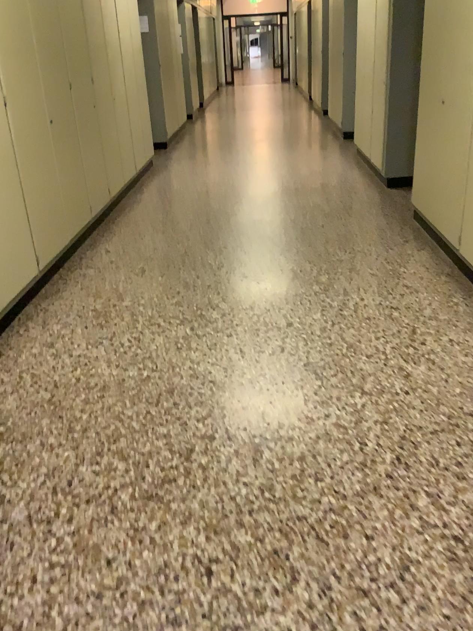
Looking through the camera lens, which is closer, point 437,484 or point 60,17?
point 437,484

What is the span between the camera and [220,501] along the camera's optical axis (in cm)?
197

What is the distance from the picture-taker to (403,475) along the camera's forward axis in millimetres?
2021

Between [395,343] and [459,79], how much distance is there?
169 centimetres

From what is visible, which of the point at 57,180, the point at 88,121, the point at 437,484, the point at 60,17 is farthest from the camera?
the point at 88,121

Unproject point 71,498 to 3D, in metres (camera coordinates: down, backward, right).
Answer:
(0.61, -2.02, -0.55)

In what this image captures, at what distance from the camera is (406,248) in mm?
4179

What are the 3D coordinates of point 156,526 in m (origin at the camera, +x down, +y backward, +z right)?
(0.66, -1.88, -0.25)

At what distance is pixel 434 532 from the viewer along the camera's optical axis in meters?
1.79

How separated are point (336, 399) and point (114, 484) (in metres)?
0.95

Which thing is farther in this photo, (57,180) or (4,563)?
(57,180)

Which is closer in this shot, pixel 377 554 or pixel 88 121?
pixel 377 554

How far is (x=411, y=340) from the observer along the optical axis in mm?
2886

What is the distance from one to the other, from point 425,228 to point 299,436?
267 cm

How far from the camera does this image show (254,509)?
1.92m

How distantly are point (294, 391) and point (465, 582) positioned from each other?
42.7 inches

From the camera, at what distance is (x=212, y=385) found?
2632 millimetres

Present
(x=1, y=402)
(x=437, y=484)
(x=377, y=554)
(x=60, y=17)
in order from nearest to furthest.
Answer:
1. (x=377, y=554)
2. (x=437, y=484)
3. (x=1, y=402)
4. (x=60, y=17)

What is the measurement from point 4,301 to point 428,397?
2.21m

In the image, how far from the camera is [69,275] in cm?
400

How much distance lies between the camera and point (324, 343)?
115 inches

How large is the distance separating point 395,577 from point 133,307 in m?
2.22

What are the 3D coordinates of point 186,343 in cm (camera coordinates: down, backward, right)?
(14, -301, -25)
